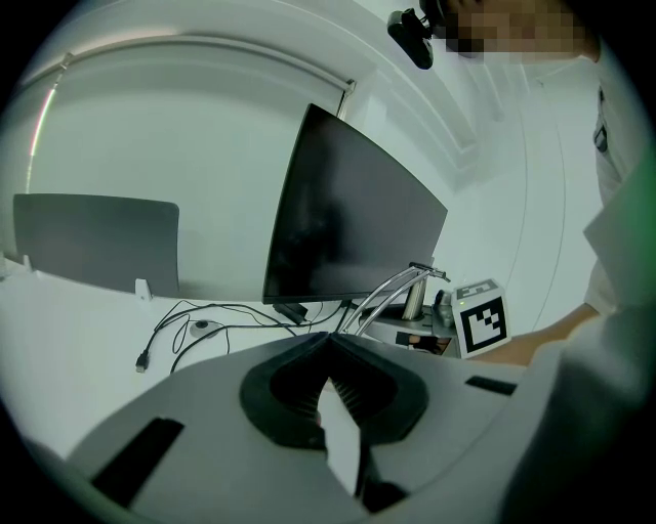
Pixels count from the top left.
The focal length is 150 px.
Next, the distance between point [406, 202] and point [344, 251]. (Unit: centimeters) 21.6
Which lies at a shorter distance from the camera: point [419, 328] or point [382, 157]? point [419, 328]
What's the distance from my viewpoint to point [344, 251] (centimeters)? 32.2
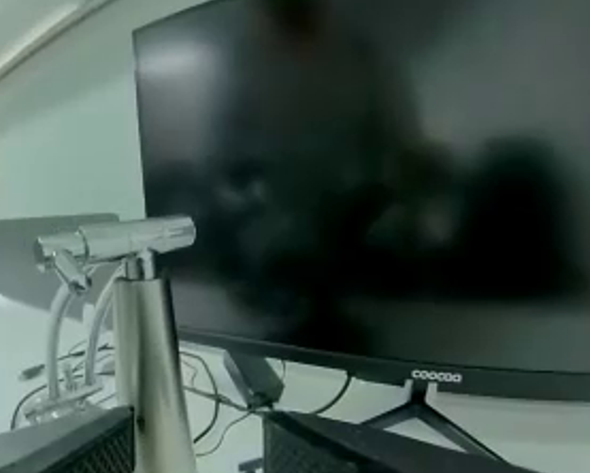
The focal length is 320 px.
Next, the distance between point [290, 154] and point [192, 359]. (Unit: centimeters) 37.8
Which lies at a shorter distance from the camera: point [86, 141] or point [454, 233]? point [454, 233]
What's the distance from my viewpoint to point [84, 148] (centimeters)? 87.8
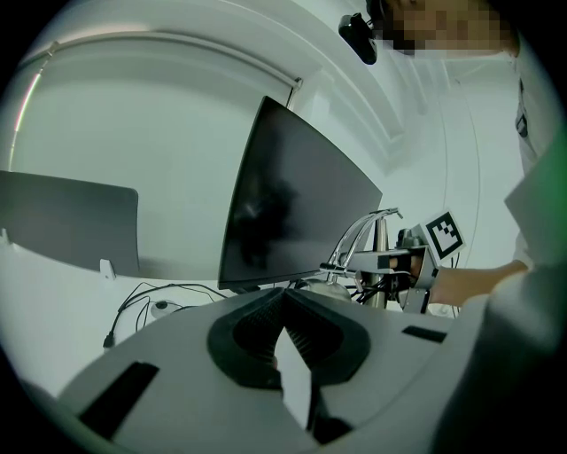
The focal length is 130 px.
Next, the distance between point [255, 127] and point [190, 139]. (Unit: centimeters) 44.7
Which lies at a shorter distance from the camera: point [164, 283] or point [377, 151]? point [164, 283]
What's the distance from my viewpoint to point [384, 137] (centimeters)? 85.9
